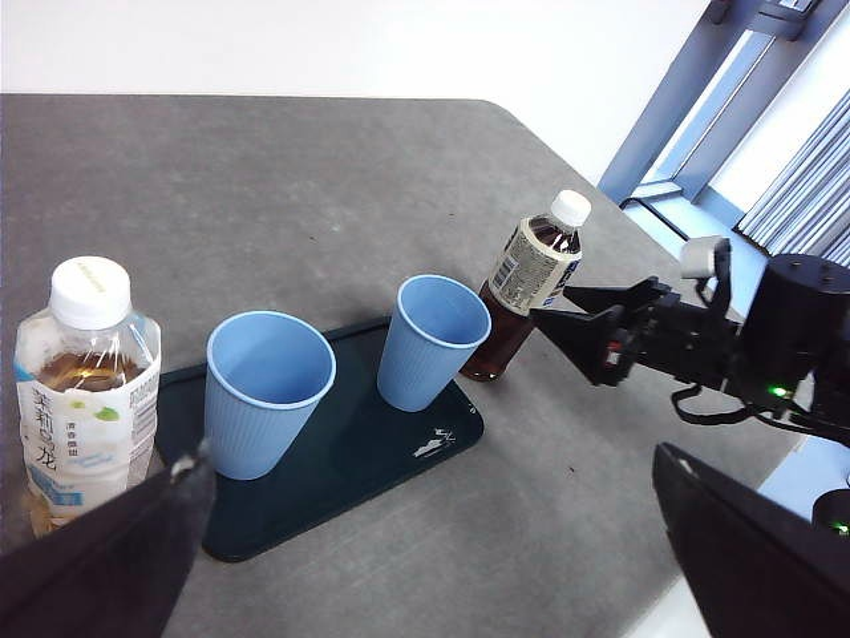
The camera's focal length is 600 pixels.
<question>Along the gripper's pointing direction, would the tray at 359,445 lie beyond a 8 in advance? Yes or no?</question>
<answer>Yes.</answer>
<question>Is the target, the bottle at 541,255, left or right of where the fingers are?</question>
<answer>Right.</answer>
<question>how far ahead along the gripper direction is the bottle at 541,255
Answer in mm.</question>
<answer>378 mm.</answer>
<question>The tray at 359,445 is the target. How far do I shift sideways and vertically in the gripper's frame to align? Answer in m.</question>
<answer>Left by 0.06 m, down by 0.20 m.</answer>
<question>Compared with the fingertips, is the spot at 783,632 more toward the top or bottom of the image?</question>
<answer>Bottom.</answer>
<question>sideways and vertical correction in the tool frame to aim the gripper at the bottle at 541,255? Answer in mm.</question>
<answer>Right by 86 mm, down by 53 mm.</answer>
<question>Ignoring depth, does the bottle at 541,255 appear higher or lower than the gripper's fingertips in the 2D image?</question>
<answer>Higher.</answer>
